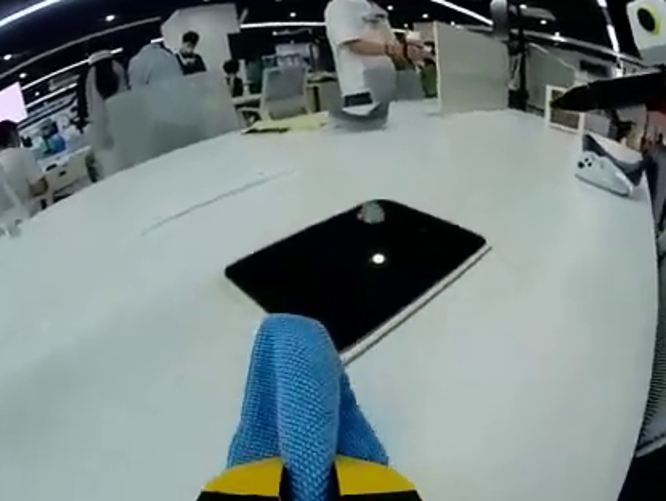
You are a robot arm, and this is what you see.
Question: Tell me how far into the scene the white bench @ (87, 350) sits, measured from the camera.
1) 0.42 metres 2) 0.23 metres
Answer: 2)

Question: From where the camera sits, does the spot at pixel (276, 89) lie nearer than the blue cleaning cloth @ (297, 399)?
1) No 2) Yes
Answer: 1)

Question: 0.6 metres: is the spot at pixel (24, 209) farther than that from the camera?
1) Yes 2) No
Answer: 1)

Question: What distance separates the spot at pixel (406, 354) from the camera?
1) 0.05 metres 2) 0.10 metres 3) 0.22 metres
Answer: 3)

